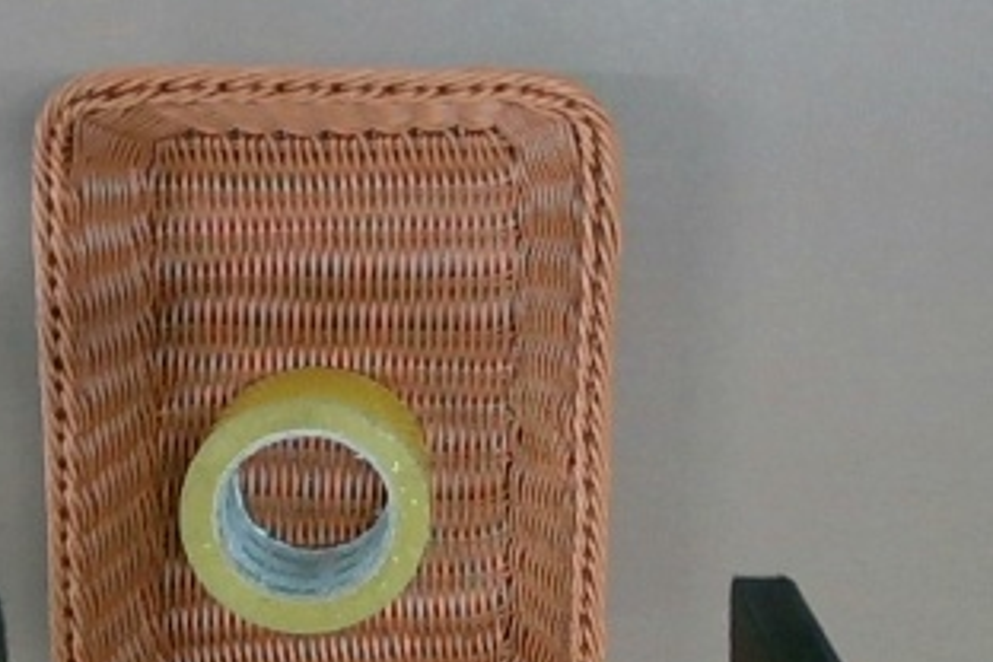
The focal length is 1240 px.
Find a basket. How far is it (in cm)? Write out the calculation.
Pixel: (396, 227)
Edge pixels: (49, 443), (606, 443)
Size in the image = 606 − 49 = 557 px
Actual size ≈ 24.4 cm
Depth = focal length × actual size ÷ size in the image = 1240 × 24.4 ÷ 557 = 54.3 cm
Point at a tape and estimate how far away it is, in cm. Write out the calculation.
Pixel: (284, 587)
Edge pixels: (303, 370), (303, 631)
Size in the image = 631 − 370 = 261 px
Actual size ≈ 11.7 cm
Depth = focal length × actual size ÷ size in the image = 1240 × 11.7 ÷ 261 = 55.6 cm
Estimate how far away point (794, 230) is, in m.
0.578
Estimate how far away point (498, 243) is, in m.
0.577
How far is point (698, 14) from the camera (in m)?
0.564
